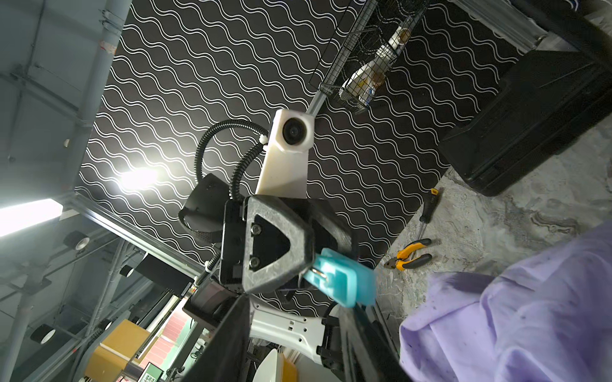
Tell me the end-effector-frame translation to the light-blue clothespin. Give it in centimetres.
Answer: right by 1.8 centimeters, then up by 1.7 centimeters, then forward by 0.1 centimeters
